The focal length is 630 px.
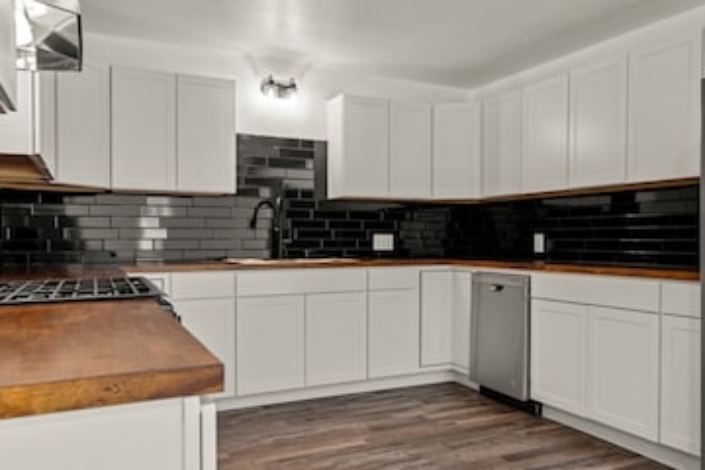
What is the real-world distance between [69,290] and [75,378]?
1.33 metres

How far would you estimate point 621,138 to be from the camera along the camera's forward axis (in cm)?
341

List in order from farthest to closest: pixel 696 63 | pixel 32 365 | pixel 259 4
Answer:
pixel 259 4, pixel 696 63, pixel 32 365

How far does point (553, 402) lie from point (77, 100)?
10.7 feet

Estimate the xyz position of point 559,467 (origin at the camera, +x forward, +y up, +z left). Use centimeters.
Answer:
(286, -108, -97)

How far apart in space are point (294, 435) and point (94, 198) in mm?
1978

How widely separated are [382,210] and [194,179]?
5.03 ft

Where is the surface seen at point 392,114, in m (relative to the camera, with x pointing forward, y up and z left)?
(4.65, 0.90, -0.31)

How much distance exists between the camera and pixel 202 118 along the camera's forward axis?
4.10m

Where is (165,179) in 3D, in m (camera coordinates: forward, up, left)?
(4.00, 0.35, 1.15)

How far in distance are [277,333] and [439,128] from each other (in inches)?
78.8

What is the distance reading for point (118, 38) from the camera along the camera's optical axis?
4.16 meters

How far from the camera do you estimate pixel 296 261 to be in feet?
14.3

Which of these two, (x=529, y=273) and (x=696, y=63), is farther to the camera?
(x=529, y=273)

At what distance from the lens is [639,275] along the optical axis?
2.96 meters

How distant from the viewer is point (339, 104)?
4.55m

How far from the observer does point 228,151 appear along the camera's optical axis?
4.17 meters

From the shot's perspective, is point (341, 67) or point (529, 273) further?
point (341, 67)

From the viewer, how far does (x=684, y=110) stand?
3.03 meters

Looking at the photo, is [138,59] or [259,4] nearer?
[259,4]

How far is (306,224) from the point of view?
4.70m

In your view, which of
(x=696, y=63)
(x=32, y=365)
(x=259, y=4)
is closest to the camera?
(x=32, y=365)

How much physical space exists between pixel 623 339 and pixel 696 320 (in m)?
0.45
